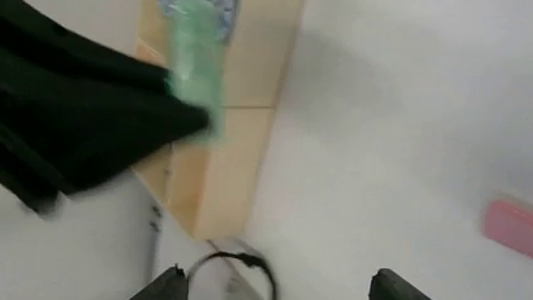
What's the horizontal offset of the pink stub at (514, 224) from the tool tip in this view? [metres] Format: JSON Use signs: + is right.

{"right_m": 0.157}

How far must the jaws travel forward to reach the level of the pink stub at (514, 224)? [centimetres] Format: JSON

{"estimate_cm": 12.7}

